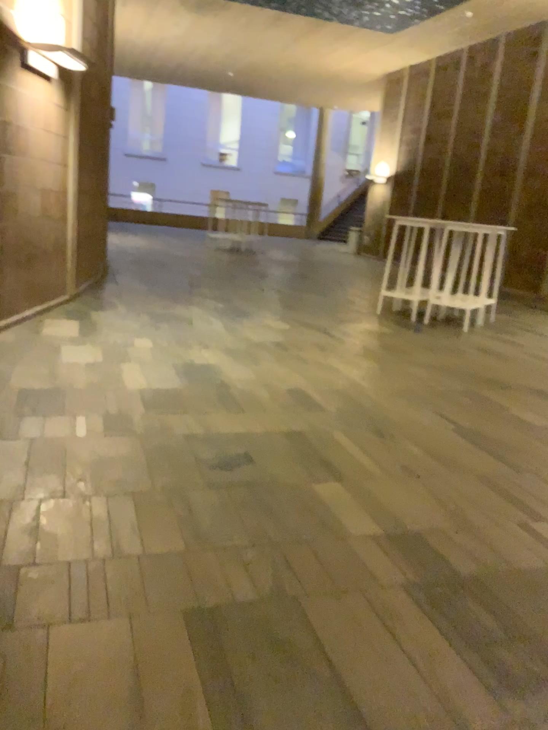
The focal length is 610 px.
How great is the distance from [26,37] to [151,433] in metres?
3.61

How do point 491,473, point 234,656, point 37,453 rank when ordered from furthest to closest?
1. point 491,473
2. point 37,453
3. point 234,656

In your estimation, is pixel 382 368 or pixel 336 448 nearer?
pixel 336 448

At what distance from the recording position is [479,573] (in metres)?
2.18

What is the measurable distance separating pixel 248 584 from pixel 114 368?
242 cm

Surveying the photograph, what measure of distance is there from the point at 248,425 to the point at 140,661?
6.00ft

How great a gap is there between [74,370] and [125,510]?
5.99 ft

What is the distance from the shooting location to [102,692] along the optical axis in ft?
4.90

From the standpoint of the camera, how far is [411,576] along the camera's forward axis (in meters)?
2.12

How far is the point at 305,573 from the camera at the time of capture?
207 cm

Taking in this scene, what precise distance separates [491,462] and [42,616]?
7.68 ft

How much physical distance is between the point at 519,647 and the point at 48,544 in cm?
153

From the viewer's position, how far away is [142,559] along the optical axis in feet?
6.74

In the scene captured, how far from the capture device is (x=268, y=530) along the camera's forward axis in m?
2.31

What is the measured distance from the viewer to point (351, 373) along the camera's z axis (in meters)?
4.61

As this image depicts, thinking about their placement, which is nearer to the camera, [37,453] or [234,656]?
[234,656]

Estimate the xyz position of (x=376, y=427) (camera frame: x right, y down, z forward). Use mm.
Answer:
(603, 411, 3562)

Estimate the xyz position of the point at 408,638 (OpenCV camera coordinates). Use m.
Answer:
(0.40, 0.83, 1.80)

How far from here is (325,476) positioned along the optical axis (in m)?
2.84

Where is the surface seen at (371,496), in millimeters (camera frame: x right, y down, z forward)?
(430, 611, 2691)

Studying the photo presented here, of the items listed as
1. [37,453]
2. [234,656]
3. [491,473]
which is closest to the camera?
[234,656]

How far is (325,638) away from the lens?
1.76 m
